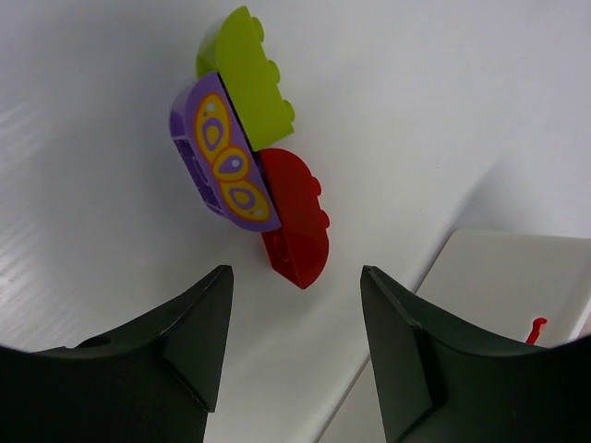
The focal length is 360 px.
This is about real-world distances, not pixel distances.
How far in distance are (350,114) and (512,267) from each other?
0.405 feet

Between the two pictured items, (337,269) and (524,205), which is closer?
(337,269)

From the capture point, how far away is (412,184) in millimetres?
219

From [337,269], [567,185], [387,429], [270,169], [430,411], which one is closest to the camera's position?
[430,411]

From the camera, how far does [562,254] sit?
184 mm

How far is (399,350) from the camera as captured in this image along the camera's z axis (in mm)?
94

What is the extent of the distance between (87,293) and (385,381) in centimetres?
11.9

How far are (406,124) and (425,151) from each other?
0.073 feet

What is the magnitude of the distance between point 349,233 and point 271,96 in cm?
9.4

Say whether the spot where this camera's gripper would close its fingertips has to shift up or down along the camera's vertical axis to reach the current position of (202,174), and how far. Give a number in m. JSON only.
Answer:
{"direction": "up", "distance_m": 0.041}

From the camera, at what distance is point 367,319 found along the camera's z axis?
135mm

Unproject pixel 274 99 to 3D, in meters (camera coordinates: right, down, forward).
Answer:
(-0.010, -0.048, 0.137)

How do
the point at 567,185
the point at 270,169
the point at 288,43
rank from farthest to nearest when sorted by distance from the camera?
1. the point at 567,185
2. the point at 288,43
3. the point at 270,169

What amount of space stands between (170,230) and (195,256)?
1.6cm

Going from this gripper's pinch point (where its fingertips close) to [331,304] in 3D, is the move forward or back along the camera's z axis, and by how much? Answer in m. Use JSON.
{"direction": "forward", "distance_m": 0.057}

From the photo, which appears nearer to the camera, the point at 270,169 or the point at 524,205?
the point at 270,169

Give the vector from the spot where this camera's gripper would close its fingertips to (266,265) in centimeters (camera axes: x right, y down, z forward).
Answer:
(-1.5, -0.2, 3.3)

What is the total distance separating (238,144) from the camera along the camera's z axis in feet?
0.436

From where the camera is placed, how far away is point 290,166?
146 millimetres

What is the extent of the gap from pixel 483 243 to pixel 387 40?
0.134 metres

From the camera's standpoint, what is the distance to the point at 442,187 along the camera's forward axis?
232mm

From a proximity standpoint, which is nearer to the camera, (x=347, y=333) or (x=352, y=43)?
(x=352, y=43)

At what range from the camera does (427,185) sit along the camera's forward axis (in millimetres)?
225

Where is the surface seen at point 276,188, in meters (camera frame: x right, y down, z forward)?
(-0.010, -0.015, 0.145)

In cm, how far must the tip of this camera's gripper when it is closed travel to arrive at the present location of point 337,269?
5.9

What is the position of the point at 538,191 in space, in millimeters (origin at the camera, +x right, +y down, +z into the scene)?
(187, -27, 285)

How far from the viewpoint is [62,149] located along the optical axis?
133 mm
